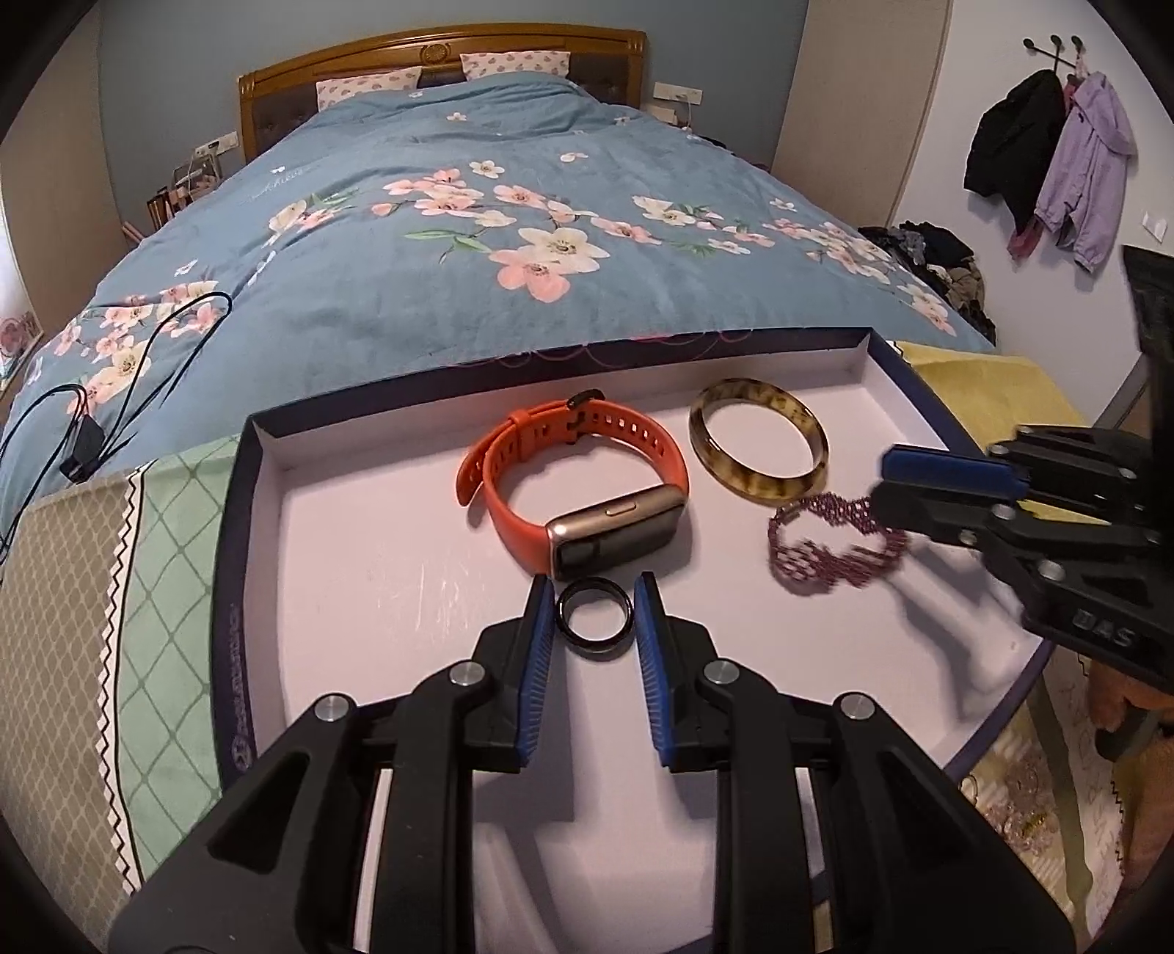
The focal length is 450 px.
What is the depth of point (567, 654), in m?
0.121
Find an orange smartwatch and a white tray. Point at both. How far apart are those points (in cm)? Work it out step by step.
Orange smartwatch: at (605, 534), depth ≈ 12.3 cm
White tray: at (373, 584), depth ≈ 12.7 cm
Difference in the image plane ≈ 7.4 cm
Depth difference = 12.7 − 12.3 = 0.4 cm
Straight-line distance = √(difference in the image plane² + depth difference²) = √(7.4² + 0.4²) = 7.4 cm
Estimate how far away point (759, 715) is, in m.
0.065
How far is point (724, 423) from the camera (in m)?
0.184
